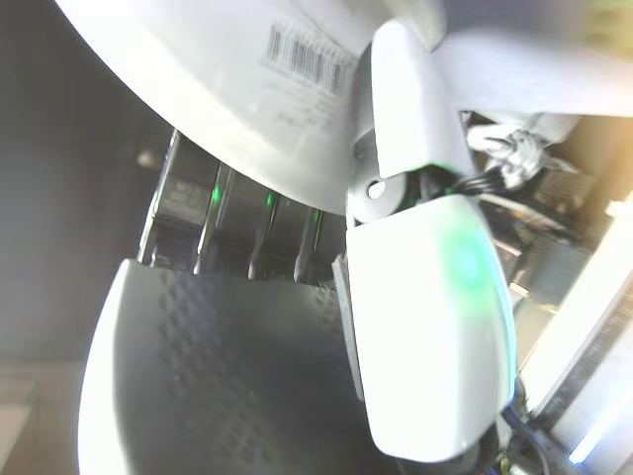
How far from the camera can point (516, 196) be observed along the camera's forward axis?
1627mm

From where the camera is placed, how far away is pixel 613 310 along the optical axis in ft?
1.28

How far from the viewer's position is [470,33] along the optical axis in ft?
0.75

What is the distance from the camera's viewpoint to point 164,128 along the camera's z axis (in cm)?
85.6

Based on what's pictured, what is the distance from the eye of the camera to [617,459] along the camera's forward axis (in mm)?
355
